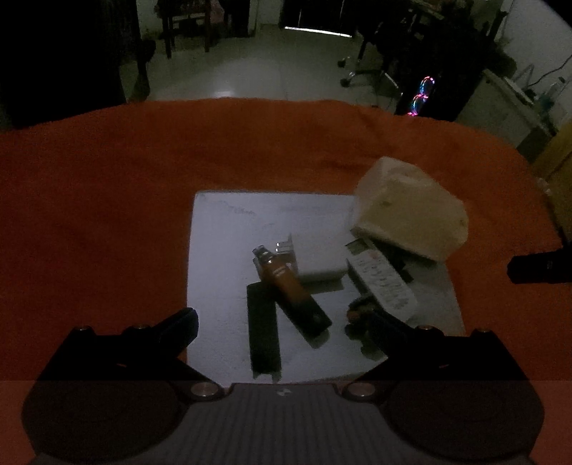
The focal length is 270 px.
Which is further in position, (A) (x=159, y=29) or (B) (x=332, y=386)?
(A) (x=159, y=29)

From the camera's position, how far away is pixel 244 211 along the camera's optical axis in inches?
13.85

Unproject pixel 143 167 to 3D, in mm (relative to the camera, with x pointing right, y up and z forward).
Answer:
(-231, 126, 388)

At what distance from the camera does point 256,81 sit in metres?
1.516

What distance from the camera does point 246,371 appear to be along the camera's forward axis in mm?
253

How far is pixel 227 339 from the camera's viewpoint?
0.268 meters

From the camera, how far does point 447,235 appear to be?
30.2 cm

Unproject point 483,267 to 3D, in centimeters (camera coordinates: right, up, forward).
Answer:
(35.7, -4.0, 38.1)

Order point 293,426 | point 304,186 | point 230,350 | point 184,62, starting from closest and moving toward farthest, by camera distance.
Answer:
point 293,426 → point 230,350 → point 304,186 → point 184,62

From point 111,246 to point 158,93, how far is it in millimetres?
1568

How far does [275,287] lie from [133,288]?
177 millimetres

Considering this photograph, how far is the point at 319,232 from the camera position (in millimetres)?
320

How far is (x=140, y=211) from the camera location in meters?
0.346

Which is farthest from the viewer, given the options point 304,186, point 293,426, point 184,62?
point 184,62

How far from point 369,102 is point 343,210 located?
1.504 meters

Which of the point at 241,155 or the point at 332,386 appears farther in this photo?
the point at 241,155

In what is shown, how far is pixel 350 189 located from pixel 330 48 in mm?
2299

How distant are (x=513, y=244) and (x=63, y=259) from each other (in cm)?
82.7

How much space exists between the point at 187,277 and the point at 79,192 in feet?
0.868

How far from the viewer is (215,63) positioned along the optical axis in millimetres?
1632

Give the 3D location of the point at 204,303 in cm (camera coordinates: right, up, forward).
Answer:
(-8.8, -6.6, 28.5)

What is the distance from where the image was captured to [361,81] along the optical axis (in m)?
1.643
